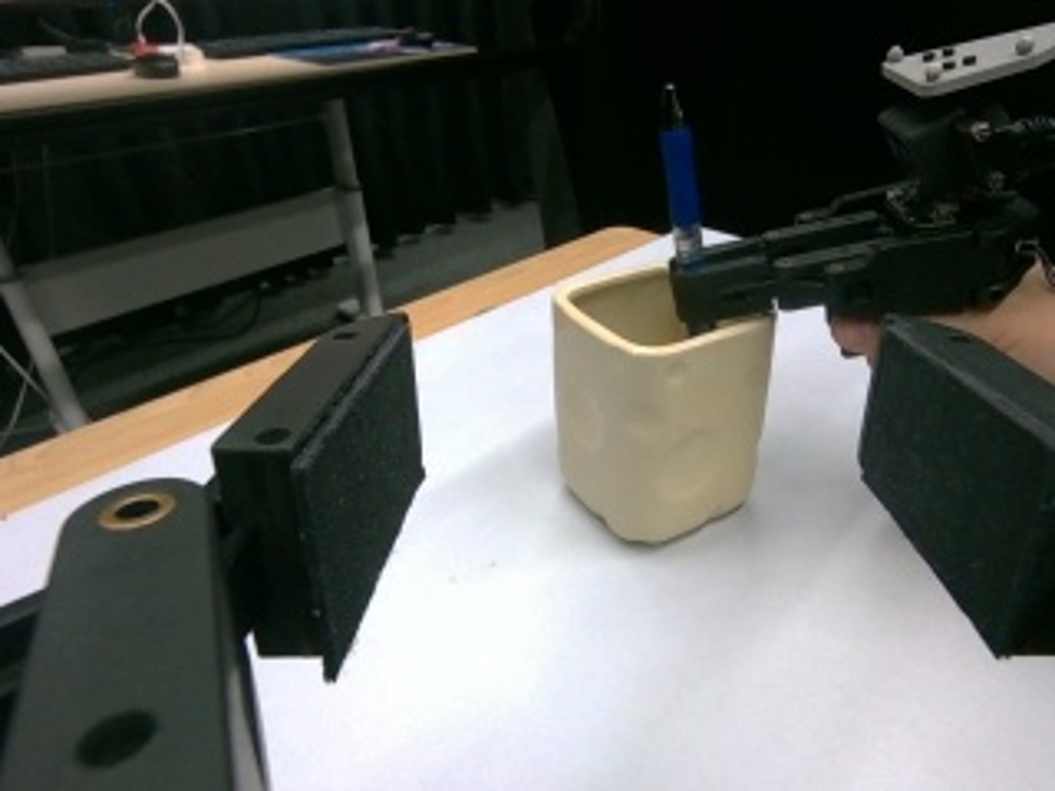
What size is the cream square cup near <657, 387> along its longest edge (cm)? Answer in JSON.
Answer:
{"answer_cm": 13.3}
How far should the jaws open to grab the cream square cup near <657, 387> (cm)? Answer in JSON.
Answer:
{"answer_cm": 9.3}
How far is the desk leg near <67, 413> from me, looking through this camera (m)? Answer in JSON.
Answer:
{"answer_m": 1.489}
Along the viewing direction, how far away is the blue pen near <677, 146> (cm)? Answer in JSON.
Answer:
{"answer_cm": 28.0}
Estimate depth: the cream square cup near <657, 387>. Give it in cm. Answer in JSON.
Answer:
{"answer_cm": 28.7}
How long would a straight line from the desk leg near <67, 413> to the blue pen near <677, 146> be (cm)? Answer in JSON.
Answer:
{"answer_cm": 166.5}
